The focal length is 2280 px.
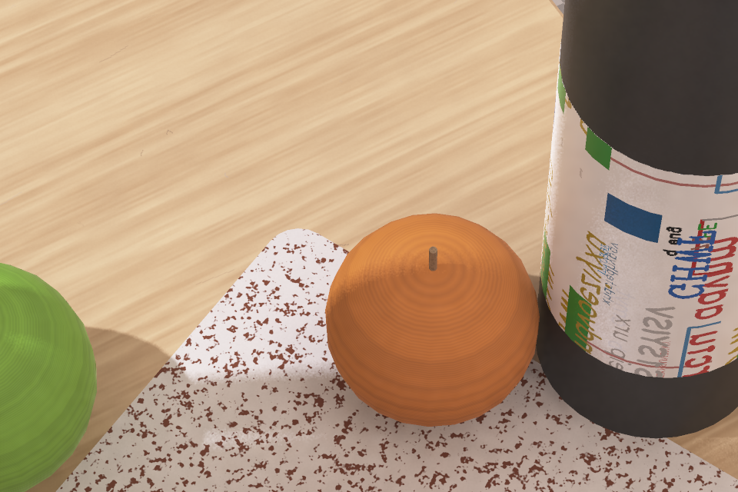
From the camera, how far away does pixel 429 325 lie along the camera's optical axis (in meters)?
0.692

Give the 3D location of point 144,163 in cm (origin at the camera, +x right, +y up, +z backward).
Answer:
(-7.9, 2.9, -79.8)

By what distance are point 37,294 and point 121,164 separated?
110 millimetres

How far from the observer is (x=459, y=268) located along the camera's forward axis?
0.699 metres

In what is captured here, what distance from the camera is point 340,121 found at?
0.807 meters

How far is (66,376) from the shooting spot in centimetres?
69.1

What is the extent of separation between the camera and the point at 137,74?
2.688ft

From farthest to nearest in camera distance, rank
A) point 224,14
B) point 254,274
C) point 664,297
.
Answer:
point 224,14, point 254,274, point 664,297

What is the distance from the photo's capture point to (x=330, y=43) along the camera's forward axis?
0.825m

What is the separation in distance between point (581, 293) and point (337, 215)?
0.419 feet

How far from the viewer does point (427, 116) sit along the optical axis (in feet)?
2.648

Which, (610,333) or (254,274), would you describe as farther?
(254,274)

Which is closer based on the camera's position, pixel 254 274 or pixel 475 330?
pixel 475 330

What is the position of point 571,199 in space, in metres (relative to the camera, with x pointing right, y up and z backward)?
(0.058, 0.013, -0.654)

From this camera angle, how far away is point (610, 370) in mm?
708

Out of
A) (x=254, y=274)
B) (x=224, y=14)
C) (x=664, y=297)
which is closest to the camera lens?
(x=664, y=297)

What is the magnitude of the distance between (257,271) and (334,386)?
0.170 ft

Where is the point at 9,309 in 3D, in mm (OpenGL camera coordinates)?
(-108, -19, -687)

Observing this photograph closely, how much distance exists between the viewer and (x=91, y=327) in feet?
2.501

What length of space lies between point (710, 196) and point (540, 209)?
170 millimetres

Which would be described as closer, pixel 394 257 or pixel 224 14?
pixel 394 257

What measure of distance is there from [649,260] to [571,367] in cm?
8.3

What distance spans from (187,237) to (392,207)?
71mm
